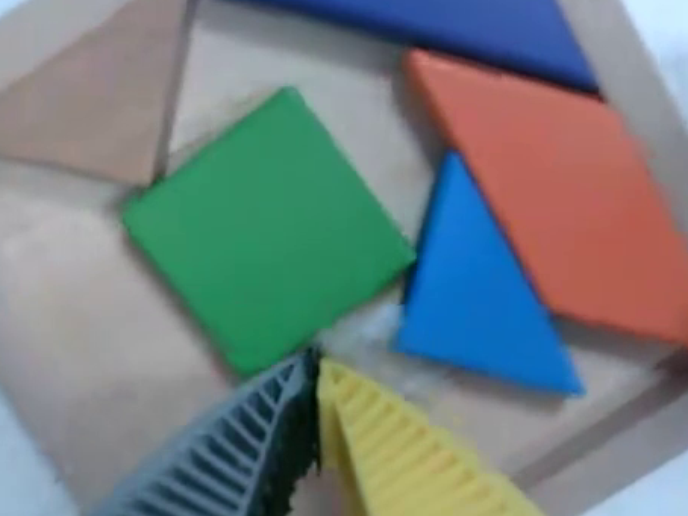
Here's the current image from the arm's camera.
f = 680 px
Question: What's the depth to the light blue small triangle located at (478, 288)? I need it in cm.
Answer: That's 11.4 centimetres.

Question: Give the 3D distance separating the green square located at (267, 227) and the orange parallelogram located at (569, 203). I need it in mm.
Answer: Close to 50 millimetres.

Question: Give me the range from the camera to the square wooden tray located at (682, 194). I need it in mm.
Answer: Its depth is about 115 millimetres.

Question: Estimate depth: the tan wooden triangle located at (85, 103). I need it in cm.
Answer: It's 11.5 centimetres away.

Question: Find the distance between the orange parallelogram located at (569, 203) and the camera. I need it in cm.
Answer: 11.4 centimetres or so.

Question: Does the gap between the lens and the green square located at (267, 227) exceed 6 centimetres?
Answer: Yes

